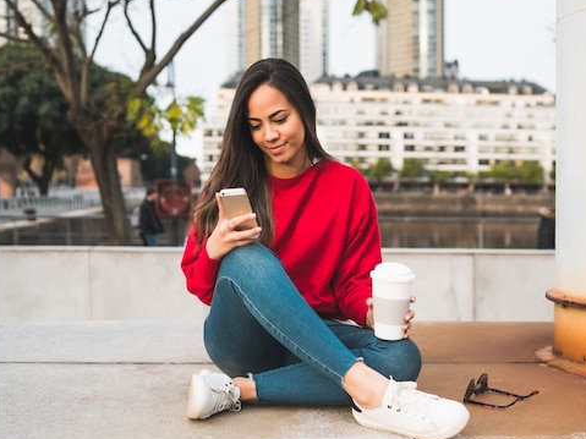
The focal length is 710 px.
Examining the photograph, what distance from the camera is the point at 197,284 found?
223 centimetres

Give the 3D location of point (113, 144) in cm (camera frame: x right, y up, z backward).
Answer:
(-226, 94, -893)

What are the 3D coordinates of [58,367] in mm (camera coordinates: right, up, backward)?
(-937, -591, -2848)

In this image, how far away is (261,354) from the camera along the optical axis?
7.44 ft

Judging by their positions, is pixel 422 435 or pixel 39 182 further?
pixel 39 182

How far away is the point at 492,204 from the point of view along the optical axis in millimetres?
62597

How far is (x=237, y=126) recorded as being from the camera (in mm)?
2396

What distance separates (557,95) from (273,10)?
816 centimetres

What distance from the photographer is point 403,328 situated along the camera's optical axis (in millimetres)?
2065

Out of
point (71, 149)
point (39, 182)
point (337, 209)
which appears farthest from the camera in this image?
point (39, 182)

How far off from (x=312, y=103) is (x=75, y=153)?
33.0m

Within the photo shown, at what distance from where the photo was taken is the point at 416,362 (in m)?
2.16

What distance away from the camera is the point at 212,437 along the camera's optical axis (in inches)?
78.6

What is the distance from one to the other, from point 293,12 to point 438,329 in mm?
5044

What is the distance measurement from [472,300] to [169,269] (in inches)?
99.4

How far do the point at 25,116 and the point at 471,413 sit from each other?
30.1m

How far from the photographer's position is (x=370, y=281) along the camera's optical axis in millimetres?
2353

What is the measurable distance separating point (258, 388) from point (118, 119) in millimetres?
6603

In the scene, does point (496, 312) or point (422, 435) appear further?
point (496, 312)

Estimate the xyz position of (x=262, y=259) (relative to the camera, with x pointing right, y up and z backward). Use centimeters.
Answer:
(-9, -12, -205)

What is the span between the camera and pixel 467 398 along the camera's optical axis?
7.68 feet

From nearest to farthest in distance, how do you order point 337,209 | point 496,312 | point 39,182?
1. point 337,209
2. point 496,312
3. point 39,182

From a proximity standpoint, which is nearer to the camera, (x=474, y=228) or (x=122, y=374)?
(x=122, y=374)
